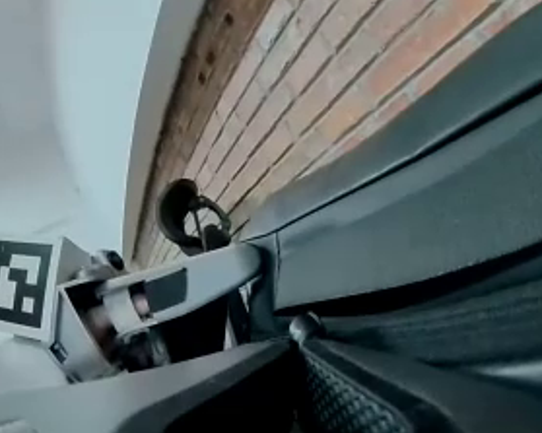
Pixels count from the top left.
At what distance from the camera does the spot at (284, 82) appear, in m?
0.538 m
Which one is deeper in the image, the spot at (72, 32) or the spot at (410, 379)?
the spot at (72, 32)
Depth of the spot at (123, 280) from the viewer, in m?
0.172 m
Who's farther from the camera here, the spot at (43, 204) or the spot at (218, 30)?
the spot at (43, 204)
